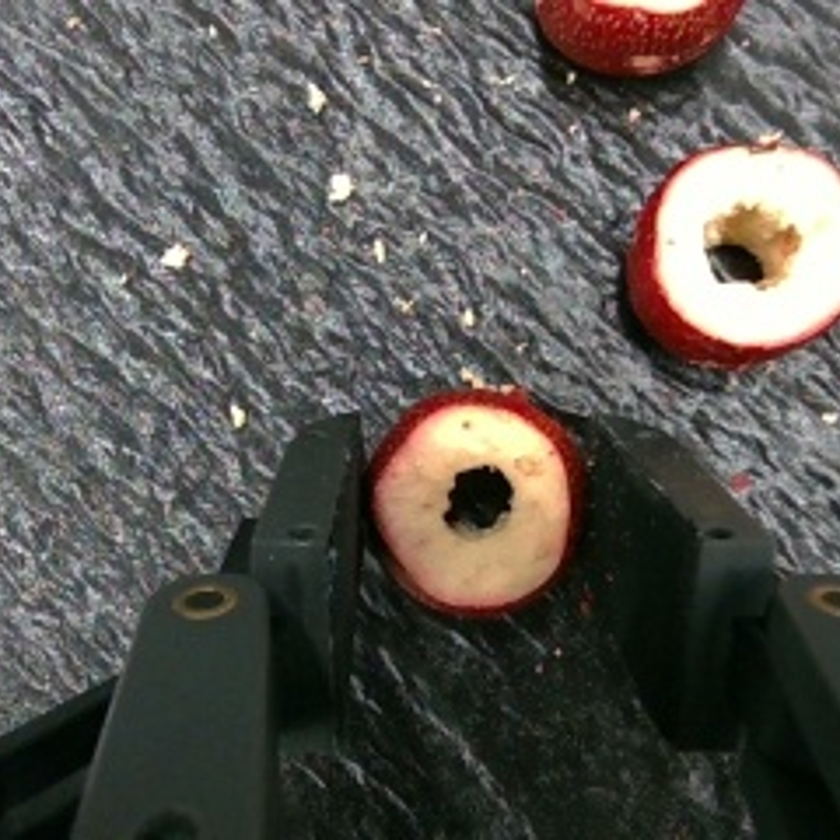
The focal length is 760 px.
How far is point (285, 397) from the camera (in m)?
0.121
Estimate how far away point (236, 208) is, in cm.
12.2
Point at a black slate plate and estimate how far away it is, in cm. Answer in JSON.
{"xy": [103, 134], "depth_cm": 12.2}
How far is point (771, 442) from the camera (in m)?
0.111
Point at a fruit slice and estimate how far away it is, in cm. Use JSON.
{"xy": [474, 470], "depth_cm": 8.4}
